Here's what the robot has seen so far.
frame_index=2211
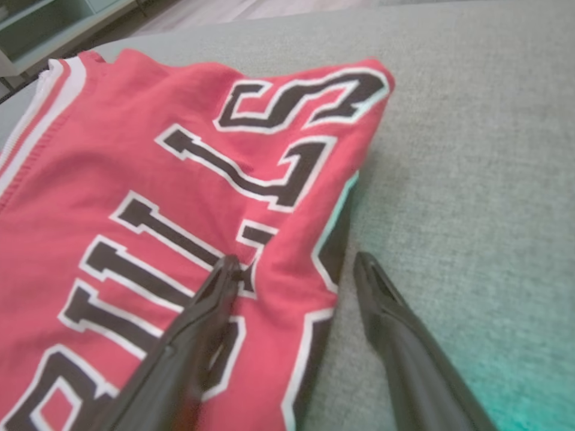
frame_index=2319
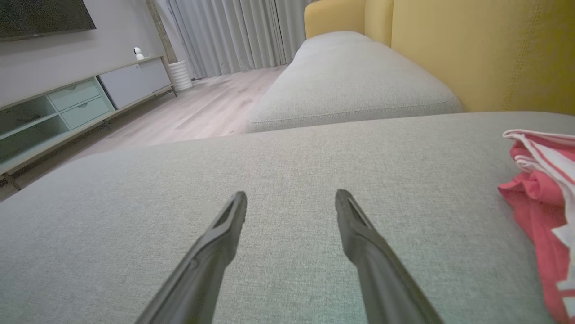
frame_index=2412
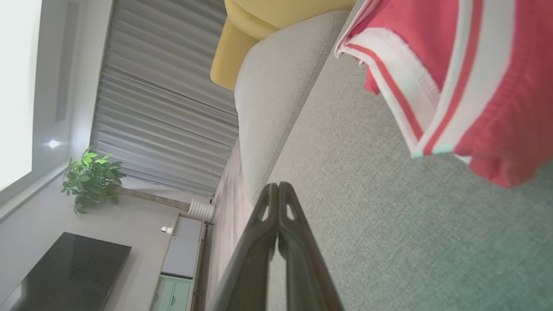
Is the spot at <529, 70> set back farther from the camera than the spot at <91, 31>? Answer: No
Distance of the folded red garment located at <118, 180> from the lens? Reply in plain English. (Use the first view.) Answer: 11.2 cm or so.
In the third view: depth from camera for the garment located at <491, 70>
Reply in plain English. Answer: Estimated at 8.3 cm.
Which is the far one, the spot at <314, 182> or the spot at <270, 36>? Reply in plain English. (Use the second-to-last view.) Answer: The spot at <270, 36> is the farther one.
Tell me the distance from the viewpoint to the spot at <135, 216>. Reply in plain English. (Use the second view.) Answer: Roughly 25.2 cm.
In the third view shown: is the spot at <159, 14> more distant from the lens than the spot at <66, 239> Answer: Yes
